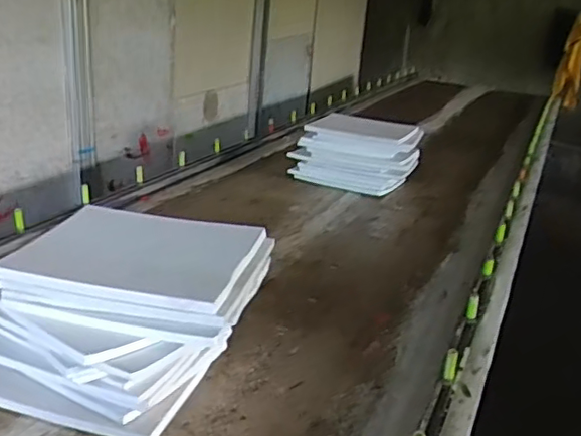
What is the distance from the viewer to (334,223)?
1438 millimetres

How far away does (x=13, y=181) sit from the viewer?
5.183 ft

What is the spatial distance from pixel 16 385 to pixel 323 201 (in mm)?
966

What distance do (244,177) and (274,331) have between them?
2.677 ft

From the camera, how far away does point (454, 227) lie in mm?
1463

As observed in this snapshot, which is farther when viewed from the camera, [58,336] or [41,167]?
[41,167]

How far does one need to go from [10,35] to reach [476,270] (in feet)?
4.007

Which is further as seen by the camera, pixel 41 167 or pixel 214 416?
pixel 41 167

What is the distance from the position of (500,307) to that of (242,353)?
481 millimetres

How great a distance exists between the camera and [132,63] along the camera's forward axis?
1932 millimetres

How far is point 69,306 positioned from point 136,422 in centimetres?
16.1

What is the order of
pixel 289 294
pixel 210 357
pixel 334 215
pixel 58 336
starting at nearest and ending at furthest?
pixel 58 336 → pixel 210 357 → pixel 289 294 → pixel 334 215

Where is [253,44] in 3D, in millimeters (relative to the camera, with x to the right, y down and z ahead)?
(-154, -730, 2600)

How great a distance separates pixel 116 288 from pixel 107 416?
6.91 inches

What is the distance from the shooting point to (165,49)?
206.7cm

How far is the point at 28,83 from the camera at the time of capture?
5.199 feet

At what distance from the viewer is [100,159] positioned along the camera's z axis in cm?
186.6

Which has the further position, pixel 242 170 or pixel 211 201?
pixel 242 170

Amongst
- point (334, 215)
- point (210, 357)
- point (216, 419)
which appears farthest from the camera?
point (334, 215)

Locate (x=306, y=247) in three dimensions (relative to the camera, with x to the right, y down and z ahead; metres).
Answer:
(0.032, 0.061, 1.267)

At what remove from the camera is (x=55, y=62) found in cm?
164.4

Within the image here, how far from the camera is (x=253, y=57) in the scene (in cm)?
261.8

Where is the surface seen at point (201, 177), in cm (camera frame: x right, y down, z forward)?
(-24.2, -11.1, 167.7)
